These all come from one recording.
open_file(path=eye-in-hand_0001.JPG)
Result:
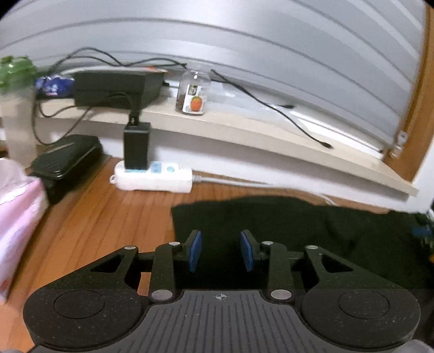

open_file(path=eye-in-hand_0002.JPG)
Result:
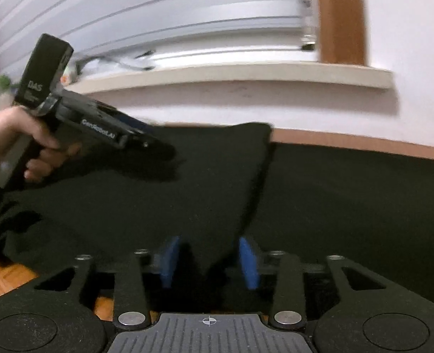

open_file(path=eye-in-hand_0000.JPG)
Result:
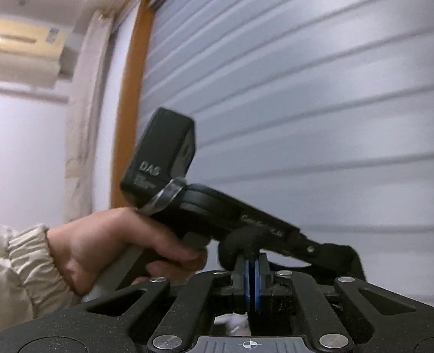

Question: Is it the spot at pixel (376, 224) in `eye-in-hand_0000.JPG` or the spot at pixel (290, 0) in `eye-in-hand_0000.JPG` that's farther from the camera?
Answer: spot at pixel (290, 0) in `eye-in-hand_0000.JPG`

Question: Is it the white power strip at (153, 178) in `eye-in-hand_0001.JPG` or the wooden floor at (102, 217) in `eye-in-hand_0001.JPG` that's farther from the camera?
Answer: white power strip

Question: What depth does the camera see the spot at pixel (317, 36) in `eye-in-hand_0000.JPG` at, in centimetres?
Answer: 51.1

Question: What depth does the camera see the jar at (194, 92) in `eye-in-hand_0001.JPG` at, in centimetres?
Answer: 28.8

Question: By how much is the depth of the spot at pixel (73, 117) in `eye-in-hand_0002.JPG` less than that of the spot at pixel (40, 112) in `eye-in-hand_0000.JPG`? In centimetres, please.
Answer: 129.5

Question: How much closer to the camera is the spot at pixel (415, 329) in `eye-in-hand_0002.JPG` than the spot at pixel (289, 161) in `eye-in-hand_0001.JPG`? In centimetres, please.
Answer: 35.8

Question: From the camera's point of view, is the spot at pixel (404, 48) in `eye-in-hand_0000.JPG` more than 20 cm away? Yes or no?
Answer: yes

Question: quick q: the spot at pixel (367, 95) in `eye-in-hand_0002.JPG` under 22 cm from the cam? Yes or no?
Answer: no

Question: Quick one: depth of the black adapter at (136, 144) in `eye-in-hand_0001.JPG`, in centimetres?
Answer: 27.5

